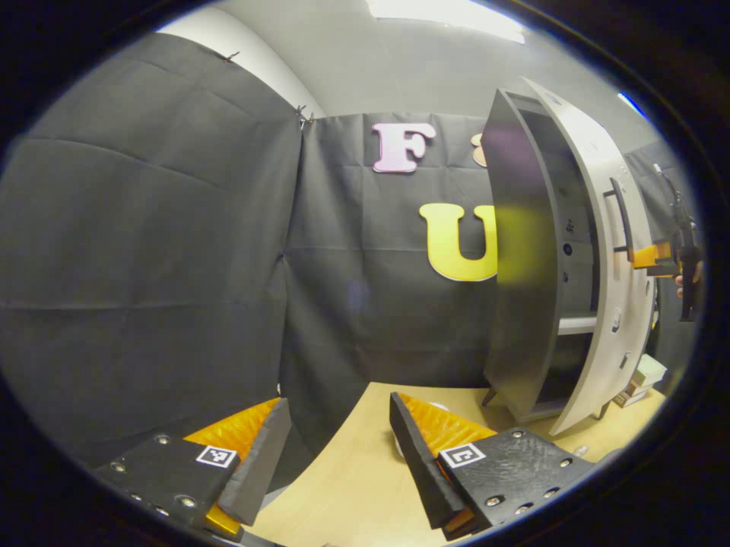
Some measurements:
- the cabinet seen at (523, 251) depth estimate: 19.2 inches
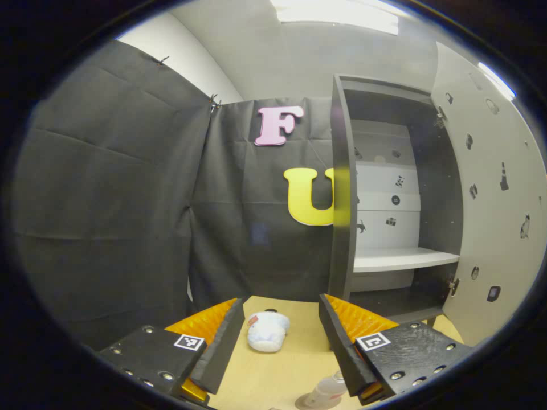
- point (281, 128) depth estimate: 41.0 inches
